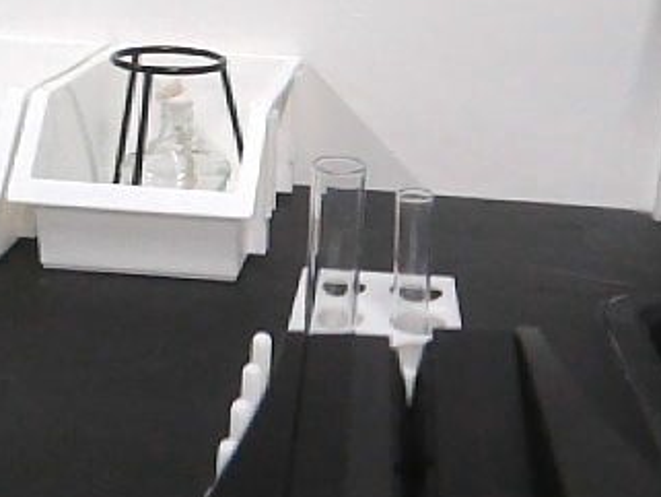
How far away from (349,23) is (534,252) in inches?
9.59

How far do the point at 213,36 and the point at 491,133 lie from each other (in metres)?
0.246

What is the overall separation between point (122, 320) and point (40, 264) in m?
0.104

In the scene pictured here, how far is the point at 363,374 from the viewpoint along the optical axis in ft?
0.349

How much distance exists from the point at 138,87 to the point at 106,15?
5.83 inches

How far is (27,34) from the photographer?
0.856 m

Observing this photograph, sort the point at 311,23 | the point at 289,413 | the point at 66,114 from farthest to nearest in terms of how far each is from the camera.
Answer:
the point at 311,23
the point at 66,114
the point at 289,413

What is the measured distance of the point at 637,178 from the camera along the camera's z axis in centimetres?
85.1

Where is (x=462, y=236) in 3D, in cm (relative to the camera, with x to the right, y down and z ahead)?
(10.1, -0.9, 78.1)

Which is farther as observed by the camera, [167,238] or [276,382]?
[167,238]

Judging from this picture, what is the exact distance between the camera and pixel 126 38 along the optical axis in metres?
0.850

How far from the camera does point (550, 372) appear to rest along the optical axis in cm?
10.7

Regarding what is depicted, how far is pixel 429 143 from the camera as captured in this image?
85.8 cm

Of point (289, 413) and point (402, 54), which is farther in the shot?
point (402, 54)

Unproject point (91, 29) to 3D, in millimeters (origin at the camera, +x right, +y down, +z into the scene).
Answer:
(-198, -181, 850)

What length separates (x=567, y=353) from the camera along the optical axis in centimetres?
60.7

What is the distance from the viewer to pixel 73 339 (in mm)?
602

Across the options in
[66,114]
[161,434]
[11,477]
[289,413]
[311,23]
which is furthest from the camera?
[311,23]

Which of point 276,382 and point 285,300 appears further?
point 285,300

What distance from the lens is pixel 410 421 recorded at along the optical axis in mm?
100

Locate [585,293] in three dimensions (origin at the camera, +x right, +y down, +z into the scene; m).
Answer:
(0.173, 0.031, 0.691)

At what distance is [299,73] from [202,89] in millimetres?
131

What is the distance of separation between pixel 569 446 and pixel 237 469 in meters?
0.029
